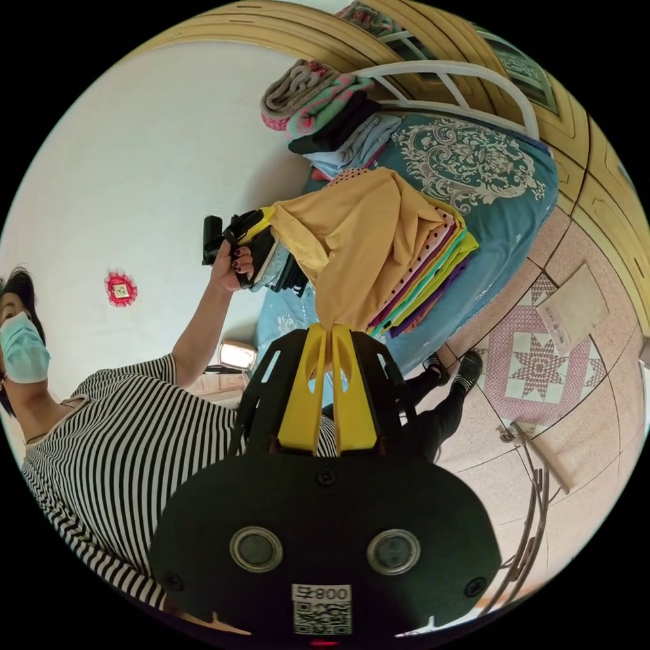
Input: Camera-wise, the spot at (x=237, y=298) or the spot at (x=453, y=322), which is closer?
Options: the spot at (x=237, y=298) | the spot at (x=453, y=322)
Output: the spot at (x=453, y=322)
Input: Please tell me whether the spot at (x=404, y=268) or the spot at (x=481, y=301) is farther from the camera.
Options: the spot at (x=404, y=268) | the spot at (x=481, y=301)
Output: the spot at (x=481, y=301)
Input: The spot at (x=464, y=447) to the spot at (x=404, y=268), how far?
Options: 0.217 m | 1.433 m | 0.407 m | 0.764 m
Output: 1.433 m
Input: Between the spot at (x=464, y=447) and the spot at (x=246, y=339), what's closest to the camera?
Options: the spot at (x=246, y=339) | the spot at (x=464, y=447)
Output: the spot at (x=464, y=447)
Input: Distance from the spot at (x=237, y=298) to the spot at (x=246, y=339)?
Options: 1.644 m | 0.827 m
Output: 0.827 m
